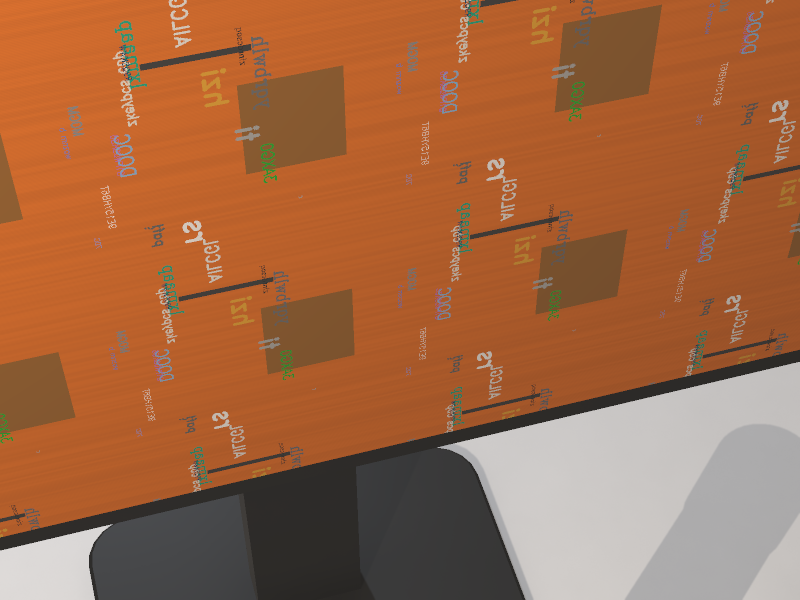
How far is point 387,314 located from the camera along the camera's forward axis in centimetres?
67.1

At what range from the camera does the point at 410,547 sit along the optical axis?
870mm

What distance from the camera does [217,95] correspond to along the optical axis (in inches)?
21.86

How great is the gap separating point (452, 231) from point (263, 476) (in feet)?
0.540

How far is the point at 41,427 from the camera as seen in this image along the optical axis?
2.175 ft

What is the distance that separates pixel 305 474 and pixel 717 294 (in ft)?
0.676

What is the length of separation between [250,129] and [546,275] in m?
0.167

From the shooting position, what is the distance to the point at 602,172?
642mm

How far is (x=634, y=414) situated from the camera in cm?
93.9

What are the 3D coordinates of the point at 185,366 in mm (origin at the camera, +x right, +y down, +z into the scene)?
(-88, 27, 659)

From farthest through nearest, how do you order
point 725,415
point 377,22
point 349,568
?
point 725,415, point 349,568, point 377,22

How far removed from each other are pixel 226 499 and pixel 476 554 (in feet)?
0.467

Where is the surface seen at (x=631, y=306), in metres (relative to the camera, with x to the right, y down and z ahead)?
(0.103, 0.003, 0.715)

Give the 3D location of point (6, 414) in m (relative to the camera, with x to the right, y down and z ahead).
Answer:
(-0.160, 0.046, 0.650)

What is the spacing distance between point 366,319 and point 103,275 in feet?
0.388

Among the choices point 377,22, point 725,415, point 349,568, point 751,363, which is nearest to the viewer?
point 377,22

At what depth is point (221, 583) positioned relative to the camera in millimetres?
856

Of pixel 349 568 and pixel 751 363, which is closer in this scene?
pixel 751 363

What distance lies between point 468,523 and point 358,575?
0.074 meters

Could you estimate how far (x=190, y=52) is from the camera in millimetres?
538

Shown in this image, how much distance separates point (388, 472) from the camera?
35.49 inches

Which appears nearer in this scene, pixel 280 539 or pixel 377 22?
pixel 377 22

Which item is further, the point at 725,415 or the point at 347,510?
the point at 725,415
